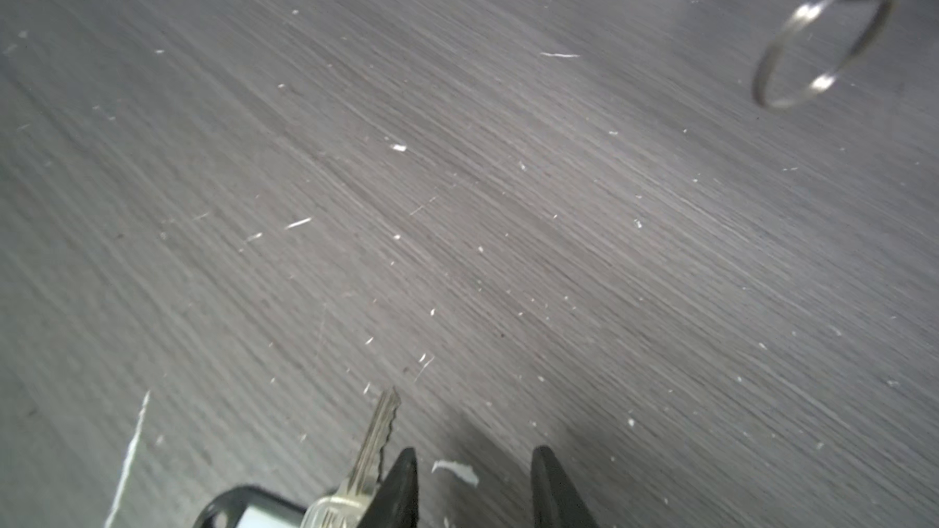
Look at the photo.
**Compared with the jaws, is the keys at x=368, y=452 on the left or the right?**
left

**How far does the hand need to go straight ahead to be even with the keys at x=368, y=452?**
about 15 millimeters

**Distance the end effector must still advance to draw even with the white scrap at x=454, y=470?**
about 13 millimeters

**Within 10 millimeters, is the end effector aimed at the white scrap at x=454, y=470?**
no

